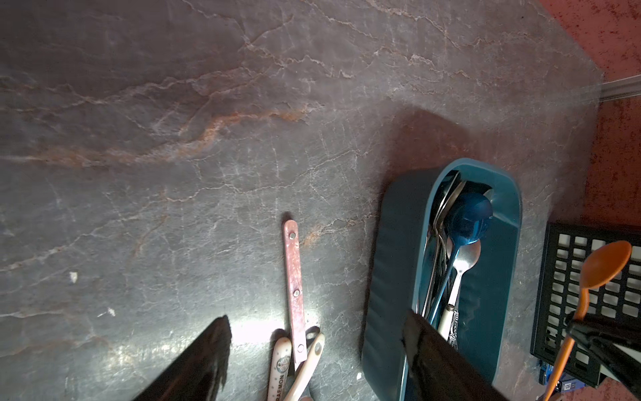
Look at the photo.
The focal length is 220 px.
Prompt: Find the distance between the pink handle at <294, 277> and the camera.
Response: 188 mm.

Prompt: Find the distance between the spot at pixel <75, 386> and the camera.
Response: 137 mm.

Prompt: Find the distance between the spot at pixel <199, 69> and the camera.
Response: 152 mm.

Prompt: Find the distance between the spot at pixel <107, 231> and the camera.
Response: 137 mm.

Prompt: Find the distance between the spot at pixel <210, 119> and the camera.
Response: 158 mm.

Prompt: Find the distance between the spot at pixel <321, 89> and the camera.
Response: 195 mm.

